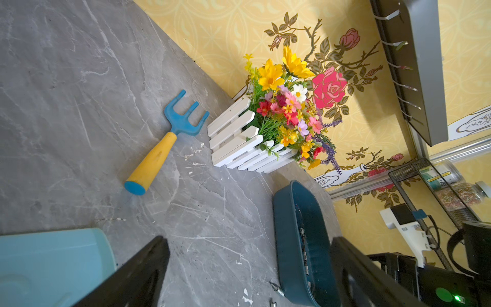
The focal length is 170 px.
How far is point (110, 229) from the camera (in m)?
0.183
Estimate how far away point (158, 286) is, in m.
0.091
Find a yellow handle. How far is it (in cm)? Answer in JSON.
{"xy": [137, 184], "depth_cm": 20.2}
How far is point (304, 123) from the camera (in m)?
0.298
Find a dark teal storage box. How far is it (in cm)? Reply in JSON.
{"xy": [304, 207], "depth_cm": 51.3}
